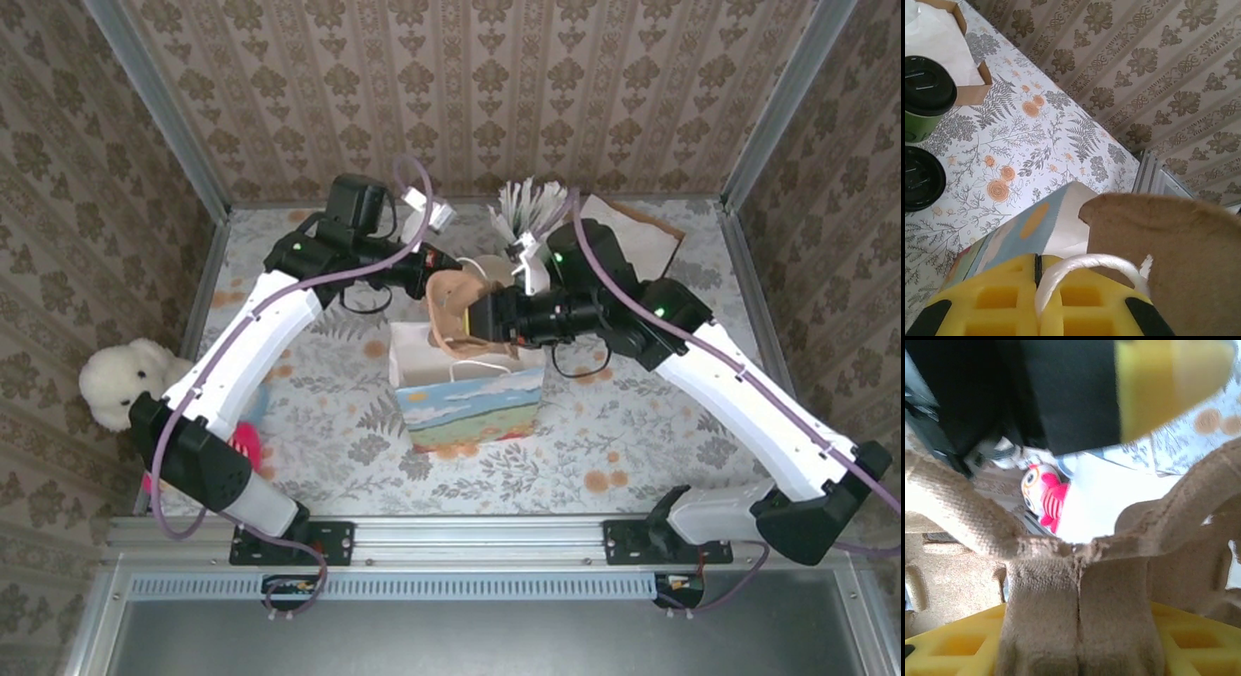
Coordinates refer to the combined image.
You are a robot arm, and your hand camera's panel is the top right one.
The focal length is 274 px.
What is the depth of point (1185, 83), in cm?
61.1
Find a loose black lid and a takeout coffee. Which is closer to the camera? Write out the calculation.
Loose black lid: at (922, 178), depth ≈ 38.8 cm
Takeout coffee: at (917, 98), depth ≈ 32.3 cm
Compare the depths: 32.3 < 38.8
Closer to the camera: takeout coffee
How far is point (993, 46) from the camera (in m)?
0.625
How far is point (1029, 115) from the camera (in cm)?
58.4
